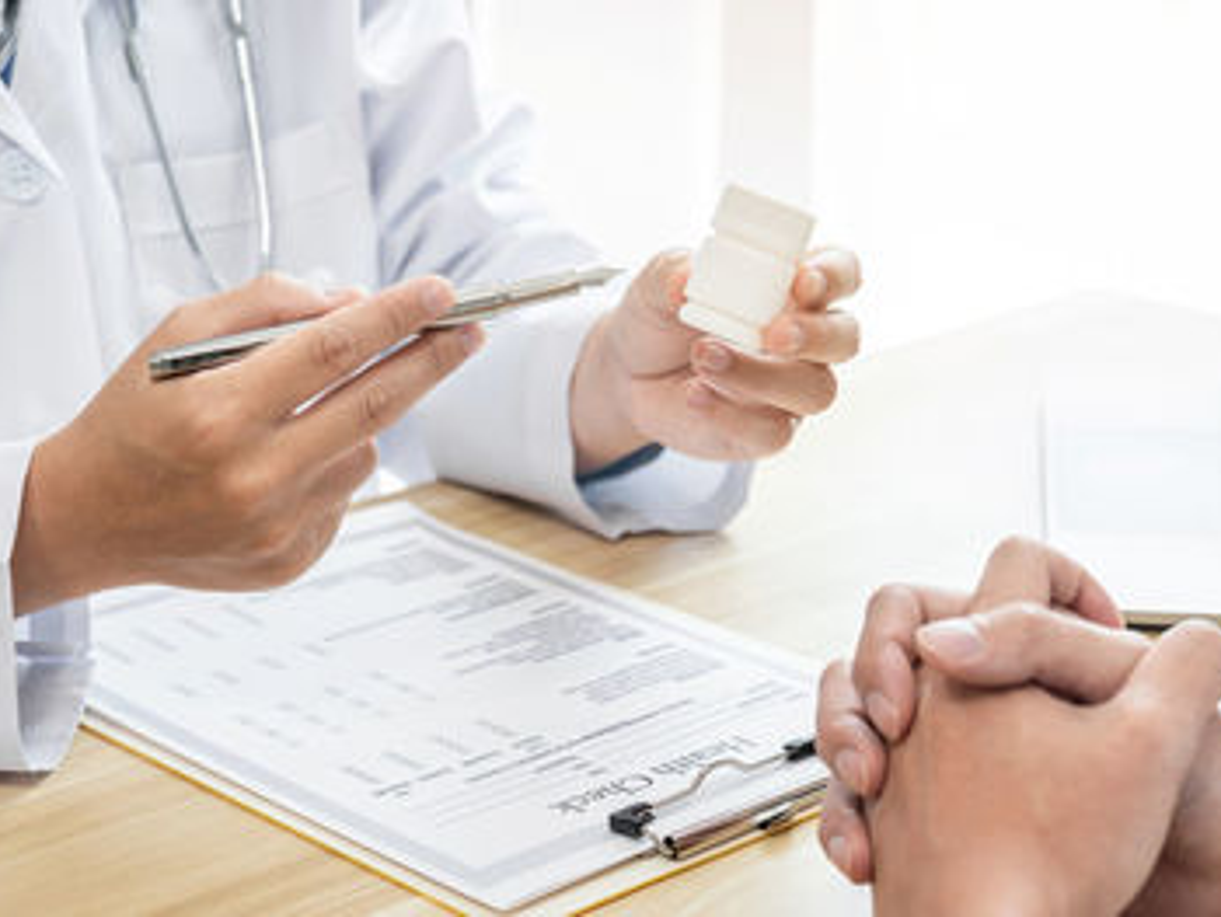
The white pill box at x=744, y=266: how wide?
I'd put it at 0.030 metres.

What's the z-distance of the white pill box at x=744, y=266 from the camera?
The camera is 0.853 metres from the white pill box at x=744, y=266.

